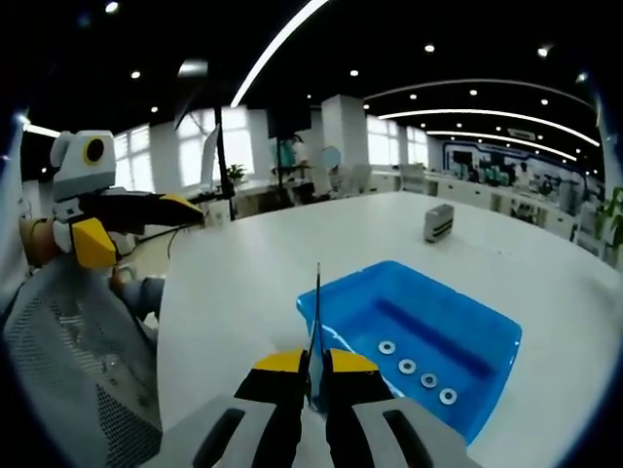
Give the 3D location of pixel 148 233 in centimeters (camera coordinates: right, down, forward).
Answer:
(-348.4, -37.6, 330.4)

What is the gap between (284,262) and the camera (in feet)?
1.147

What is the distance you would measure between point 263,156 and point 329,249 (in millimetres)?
4323

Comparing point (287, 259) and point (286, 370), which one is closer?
point (286, 370)

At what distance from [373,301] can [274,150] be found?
76.88 inches

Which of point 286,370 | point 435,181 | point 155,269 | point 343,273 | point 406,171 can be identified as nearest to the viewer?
point 286,370

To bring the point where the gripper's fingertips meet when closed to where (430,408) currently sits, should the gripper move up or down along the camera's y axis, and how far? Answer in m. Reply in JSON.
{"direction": "down", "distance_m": 0.054}

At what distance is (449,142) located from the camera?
4.826 meters

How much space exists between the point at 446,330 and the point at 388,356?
0.063 m

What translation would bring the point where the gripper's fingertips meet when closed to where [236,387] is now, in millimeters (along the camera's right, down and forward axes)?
(-70, 53, 12)

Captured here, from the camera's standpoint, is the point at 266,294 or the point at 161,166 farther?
the point at 161,166

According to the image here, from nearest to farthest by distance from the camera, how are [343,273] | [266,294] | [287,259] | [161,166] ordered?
[266,294] < [343,273] < [287,259] < [161,166]

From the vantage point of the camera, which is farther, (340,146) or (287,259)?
(340,146)

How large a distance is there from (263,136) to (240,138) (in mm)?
504

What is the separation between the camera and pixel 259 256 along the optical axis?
0.380 meters

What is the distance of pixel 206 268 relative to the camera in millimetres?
348

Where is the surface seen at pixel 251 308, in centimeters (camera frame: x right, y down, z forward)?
(-7.7, 7.1, 24.0)

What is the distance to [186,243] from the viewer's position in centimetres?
49.5

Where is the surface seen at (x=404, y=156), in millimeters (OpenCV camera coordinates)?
(2738, -2864, 5322)

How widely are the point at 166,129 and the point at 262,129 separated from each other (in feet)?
6.882

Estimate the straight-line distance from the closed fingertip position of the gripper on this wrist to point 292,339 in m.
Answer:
0.075

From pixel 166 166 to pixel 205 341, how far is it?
14.340 ft

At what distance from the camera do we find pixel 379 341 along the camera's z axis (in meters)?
0.176

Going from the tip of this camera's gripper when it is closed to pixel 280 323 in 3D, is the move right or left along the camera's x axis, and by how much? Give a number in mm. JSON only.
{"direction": "left", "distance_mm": 40}

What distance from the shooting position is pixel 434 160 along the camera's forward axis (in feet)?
17.294

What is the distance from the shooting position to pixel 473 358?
0.409 ft

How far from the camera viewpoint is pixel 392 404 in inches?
1.95
